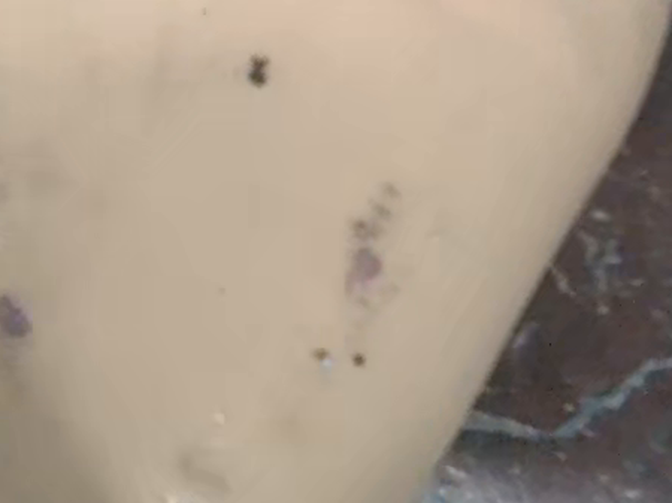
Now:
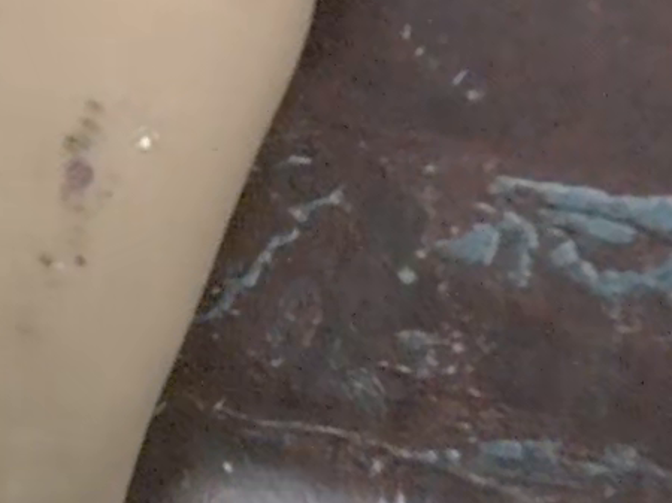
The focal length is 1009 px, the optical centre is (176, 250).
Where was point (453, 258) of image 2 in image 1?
out of view
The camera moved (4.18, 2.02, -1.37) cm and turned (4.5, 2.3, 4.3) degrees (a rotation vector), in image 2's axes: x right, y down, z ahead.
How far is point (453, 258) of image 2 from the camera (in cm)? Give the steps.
Same point in image 1: out of view, so can't triangulate
Depth ≈ 13.4 cm
